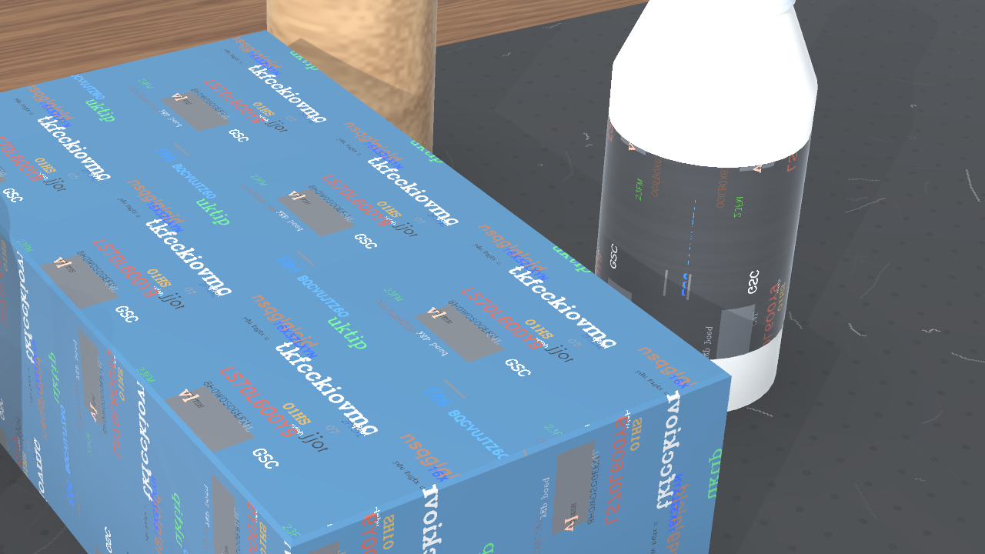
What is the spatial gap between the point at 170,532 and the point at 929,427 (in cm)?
18.2

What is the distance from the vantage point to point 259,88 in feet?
1.45

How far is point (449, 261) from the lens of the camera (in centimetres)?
38.1

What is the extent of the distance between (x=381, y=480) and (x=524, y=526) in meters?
0.03

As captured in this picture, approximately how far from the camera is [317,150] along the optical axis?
41.8 cm

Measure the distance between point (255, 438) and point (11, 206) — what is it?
3.64 inches

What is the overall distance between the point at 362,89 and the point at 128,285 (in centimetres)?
13.8

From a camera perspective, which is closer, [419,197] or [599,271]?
[419,197]

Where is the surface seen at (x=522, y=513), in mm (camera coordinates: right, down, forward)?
(5, 40, 337)

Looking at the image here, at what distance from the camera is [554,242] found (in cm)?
50.7

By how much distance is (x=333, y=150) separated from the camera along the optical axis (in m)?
0.42

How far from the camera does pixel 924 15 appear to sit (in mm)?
641

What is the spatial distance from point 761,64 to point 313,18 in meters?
0.13

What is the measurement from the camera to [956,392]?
458 mm

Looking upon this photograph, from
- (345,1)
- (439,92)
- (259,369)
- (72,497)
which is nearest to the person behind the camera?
(259,369)

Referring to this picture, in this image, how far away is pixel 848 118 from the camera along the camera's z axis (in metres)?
0.57

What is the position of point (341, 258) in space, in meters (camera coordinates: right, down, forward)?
(-0.029, -0.003, 0.381)

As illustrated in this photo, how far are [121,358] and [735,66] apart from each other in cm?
14.0

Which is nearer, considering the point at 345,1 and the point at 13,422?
the point at 13,422

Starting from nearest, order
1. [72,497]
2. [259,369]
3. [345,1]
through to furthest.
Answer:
[259,369], [72,497], [345,1]

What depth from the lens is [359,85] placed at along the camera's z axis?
49.3 centimetres

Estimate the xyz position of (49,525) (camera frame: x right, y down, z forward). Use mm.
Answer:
(-90, 50, 402)

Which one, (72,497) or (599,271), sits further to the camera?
(599,271)
